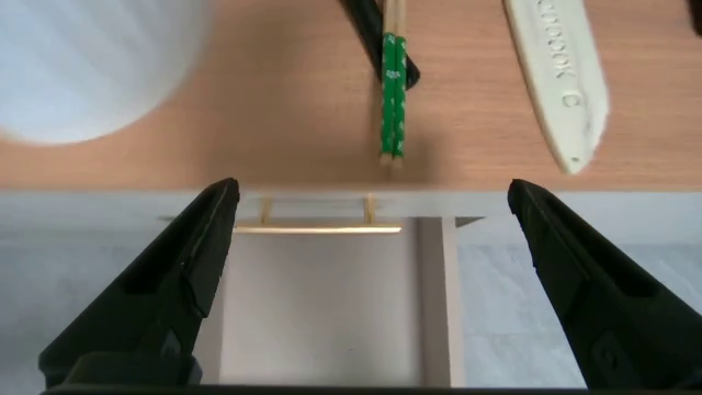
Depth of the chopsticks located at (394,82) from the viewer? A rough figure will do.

0.20 m

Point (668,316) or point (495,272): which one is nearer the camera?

Point (668,316)

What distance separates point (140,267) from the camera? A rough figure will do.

0.08 m

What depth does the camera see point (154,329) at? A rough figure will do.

0.07 m

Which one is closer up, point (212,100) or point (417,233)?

Point (212,100)

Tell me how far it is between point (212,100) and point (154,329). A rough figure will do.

0.18 m

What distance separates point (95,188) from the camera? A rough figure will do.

0.20 m

